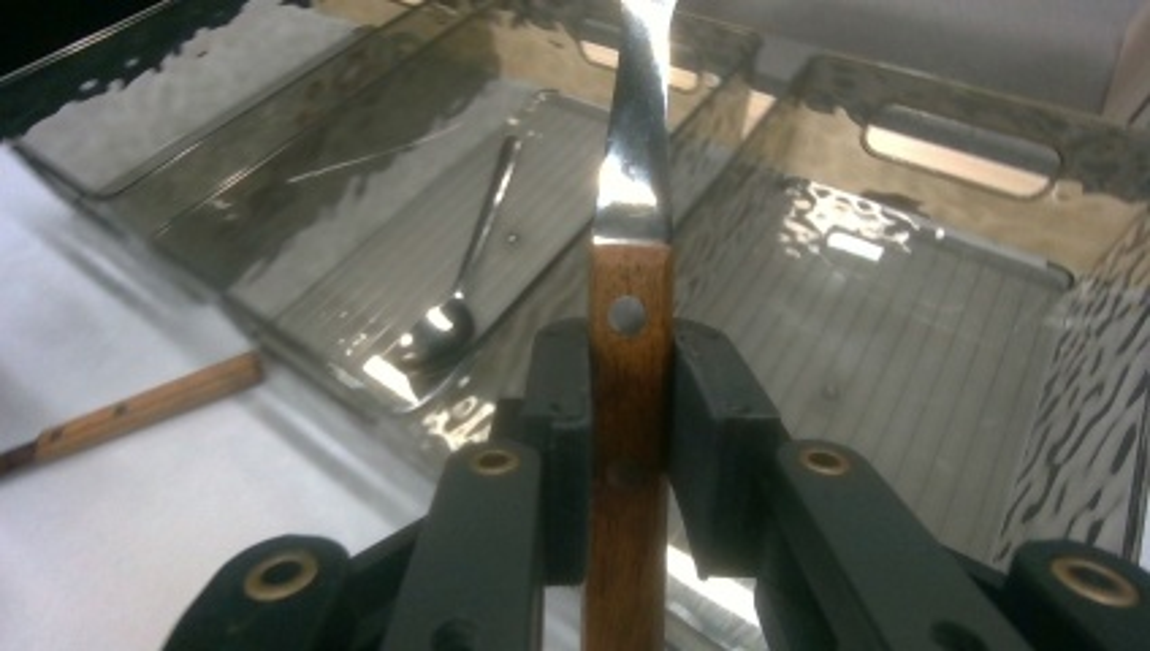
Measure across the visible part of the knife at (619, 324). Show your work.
Real span ≈ 1.3 cm
Edges: (589, 324), (670, 326)
Apparent span = √((670 − 589)² + (326 − 324)²) = 81 px
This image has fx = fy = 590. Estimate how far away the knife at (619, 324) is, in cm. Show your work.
Depth = focal length × real span ÷ apparent span = 590 × 1.3 ÷ 81 = 9.5 cm
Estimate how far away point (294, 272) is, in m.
0.303
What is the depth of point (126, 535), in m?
0.243
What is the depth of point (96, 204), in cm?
25.8
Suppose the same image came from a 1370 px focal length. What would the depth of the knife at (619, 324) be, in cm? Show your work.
Depth = focal length × real span ÷ apparent span = 1370 × 1.3 ÷ 81 = 22.0 cm
